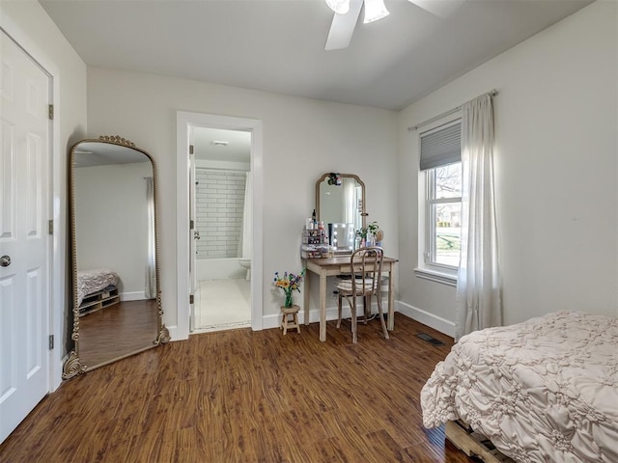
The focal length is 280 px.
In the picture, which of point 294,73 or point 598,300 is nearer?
point 598,300

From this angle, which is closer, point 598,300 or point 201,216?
point 598,300

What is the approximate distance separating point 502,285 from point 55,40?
13.0ft

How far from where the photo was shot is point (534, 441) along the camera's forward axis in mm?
1077

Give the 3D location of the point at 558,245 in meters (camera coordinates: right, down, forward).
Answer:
(1.80, 0.10, 2.04)

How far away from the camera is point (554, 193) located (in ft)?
6.78

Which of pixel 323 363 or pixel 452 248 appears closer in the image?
pixel 323 363

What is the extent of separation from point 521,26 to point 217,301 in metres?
4.47

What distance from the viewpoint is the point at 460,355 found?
1442 mm

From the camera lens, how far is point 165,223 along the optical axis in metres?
2.79

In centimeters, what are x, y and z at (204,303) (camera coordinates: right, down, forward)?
(-154, 106, 417)

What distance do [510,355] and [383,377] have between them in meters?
1.10

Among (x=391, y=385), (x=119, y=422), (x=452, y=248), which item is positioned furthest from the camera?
(x=452, y=248)

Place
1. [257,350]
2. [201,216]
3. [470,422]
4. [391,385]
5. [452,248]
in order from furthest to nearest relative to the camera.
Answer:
[201,216]
[452,248]
[257,350]
[391,385]
[470,422]

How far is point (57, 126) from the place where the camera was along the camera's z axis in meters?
2.01

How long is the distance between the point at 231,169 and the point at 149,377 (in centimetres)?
485

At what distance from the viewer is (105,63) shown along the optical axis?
2.53 m

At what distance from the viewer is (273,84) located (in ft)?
9.62

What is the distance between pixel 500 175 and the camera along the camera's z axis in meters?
2.42

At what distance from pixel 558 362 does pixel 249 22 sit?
2.63 m

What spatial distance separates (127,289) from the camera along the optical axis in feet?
8.63

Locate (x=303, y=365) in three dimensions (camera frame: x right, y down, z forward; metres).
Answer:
(-0.04, 1.10, 2.34)

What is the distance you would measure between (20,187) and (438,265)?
3.61 metres
